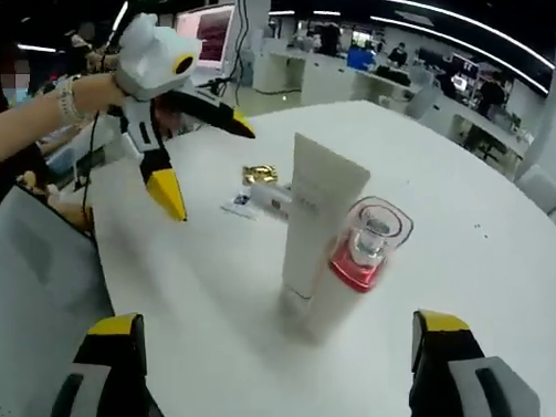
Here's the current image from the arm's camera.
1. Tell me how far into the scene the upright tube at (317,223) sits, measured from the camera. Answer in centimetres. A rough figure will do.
Estimated at 17 centimetres.
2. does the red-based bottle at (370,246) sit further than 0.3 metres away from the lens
No.
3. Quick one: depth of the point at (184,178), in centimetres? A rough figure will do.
Its depth is about 43 centimetres.
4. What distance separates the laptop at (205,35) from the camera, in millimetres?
The camera is 571 millimetres from the laptop at (205,35).
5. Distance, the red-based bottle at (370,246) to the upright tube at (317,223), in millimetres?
Around 49 millimetres.
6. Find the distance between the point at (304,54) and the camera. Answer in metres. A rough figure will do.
Around 2.90 metres.
